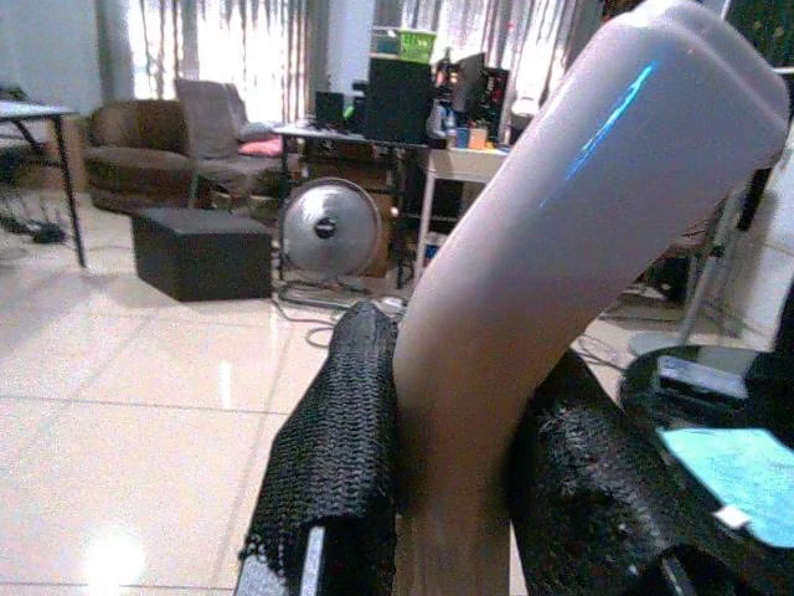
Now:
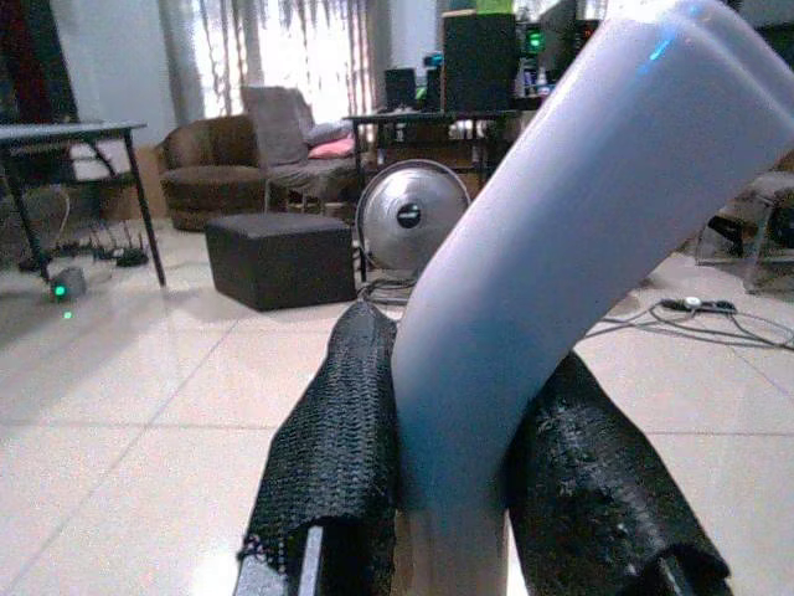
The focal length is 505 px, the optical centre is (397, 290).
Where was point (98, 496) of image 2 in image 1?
[23, 459]
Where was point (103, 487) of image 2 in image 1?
[28, 452]
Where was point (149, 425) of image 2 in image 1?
[71, 400]
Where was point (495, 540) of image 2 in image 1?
on the gripper
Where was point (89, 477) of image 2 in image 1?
[14, 443]
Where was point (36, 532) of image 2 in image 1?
out of view
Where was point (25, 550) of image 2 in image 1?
out of view
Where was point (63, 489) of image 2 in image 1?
out of view
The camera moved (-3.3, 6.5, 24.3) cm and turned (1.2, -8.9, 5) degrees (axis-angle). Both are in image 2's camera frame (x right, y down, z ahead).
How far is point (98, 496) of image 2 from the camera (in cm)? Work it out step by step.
In image 1: (23, 459)
Lens distortion: small
Without the rotation = (23, 459) rotated by (-1.2, 8.9, -5) degrees = (145, 481)
Shift in x = 145 - 98 = 47 px
Pixels from centre = 145 - 397 = -252 px
Depth = (focal length × move right - pixels from centre × move ahead) / shift = (505 × (-3.3) - (-252) × 24.3) / 47 = (-1666.5 - (-6123.6)) / 47 = 4457.1 / 47 = 94.8 cm
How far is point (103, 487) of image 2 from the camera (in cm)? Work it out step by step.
In image 1: (28, 452)
Lens distortion: small
Without the rotation = (28, 452) rotated by (-1.2, 8.9, -5) degrees = (149, 474)
Shift in x = 149 - 103 = 46 px
Pixels from centre = 149 - 397 = -248 px
Depth = (focal length × move right - pixels from centre × move ahead) / shift = (505 × (-3.3) - (-248) × 24.3) / 46 = (-1666.5 - (-6026.4)) / 46 = 4359.9 / 46 = 94.8 cm
